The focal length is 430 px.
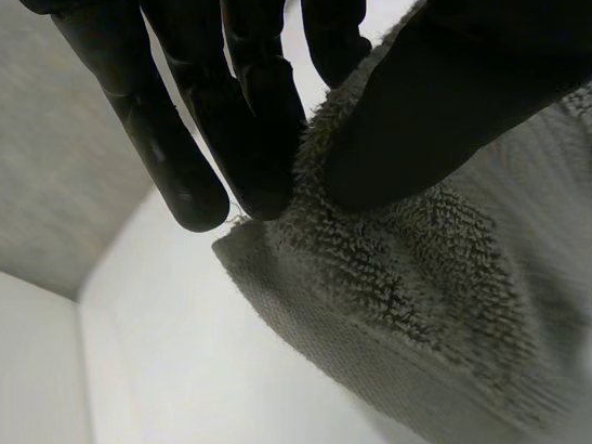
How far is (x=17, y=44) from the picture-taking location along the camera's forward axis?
550mm

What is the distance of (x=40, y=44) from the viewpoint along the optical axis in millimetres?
560

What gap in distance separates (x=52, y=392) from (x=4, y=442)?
8.4 centimetres

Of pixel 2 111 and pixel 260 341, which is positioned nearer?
pixel 260 341

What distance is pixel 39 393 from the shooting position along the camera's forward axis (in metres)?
0.45

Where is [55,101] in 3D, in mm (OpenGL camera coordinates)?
(-326, 164, -588)

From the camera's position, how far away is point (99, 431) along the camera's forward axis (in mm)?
423

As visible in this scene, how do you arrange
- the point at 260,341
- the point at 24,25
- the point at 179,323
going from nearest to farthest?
the point at 260,341 < the point at 179,323 < the point at 24,25

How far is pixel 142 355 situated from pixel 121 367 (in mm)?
38

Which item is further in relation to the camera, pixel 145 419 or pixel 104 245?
pixel 104 245

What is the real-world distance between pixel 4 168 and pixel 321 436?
22.45 inches

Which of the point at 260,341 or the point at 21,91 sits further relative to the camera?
the point at 21,91

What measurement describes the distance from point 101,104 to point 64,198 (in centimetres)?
14.8

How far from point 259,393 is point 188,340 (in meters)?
0.12

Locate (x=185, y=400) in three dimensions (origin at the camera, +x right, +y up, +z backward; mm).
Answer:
(-90, -145, -347)

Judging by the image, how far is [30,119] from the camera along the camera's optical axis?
1.911 feet

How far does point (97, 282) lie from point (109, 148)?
0.20 m

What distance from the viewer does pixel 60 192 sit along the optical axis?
0.63 m

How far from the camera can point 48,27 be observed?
1.830ft

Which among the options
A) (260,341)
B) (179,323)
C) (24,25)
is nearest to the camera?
(260,341)

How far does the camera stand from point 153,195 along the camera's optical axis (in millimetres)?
668

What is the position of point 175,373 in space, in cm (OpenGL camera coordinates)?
(-10.6, -13.4, -37.8)

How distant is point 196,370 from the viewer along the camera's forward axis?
35.9cm
